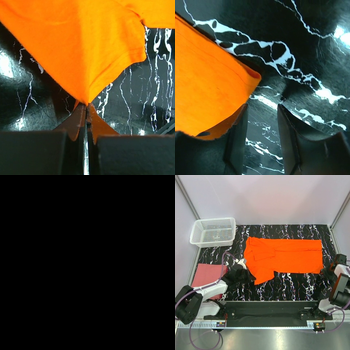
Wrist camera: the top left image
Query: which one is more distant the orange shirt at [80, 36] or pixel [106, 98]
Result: pixel [106, 98]
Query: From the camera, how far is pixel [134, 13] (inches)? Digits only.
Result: 8.3
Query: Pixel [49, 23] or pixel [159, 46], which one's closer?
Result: pixel [49, 23]
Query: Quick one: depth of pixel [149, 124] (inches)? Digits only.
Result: 12.3
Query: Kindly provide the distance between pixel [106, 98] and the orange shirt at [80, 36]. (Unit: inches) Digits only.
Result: 3.6
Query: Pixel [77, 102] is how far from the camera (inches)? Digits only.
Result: 7.3
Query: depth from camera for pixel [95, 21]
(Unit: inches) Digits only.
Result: 7.3
